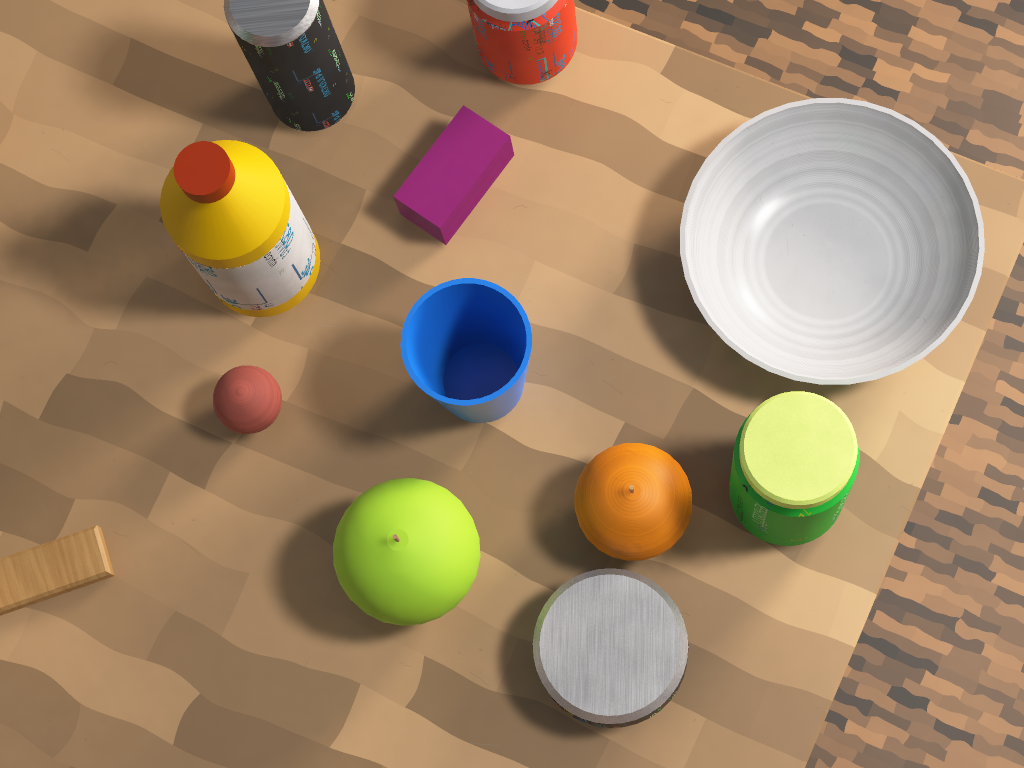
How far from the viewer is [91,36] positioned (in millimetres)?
1234

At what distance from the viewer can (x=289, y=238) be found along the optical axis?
1.104 meters

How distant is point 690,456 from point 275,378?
248mm

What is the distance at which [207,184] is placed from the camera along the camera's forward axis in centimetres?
103.2

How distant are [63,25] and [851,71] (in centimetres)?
112.8

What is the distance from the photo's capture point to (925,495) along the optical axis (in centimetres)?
203.3

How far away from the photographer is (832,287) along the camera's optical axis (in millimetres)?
1153

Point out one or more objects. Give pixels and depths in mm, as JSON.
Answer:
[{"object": "bottle", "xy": [240, 227], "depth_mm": 1062}, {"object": "jar", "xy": [793, 468], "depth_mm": 1014}]

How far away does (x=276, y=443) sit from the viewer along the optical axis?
1160 mm

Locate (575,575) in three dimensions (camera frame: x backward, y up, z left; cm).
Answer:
(-112.7, -10.9, -3.6)

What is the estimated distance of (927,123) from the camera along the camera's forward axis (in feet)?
6.994

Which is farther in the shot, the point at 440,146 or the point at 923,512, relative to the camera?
the point at 923,512

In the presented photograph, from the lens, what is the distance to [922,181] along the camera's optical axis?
1144mm

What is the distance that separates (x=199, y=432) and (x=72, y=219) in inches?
6.22

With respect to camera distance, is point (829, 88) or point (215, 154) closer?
point (215, 154)

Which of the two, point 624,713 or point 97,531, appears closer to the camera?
point 624,713

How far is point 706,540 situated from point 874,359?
13.9 centimetres

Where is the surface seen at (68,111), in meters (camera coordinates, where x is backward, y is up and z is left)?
(-1.223, 0.168, 0.273)
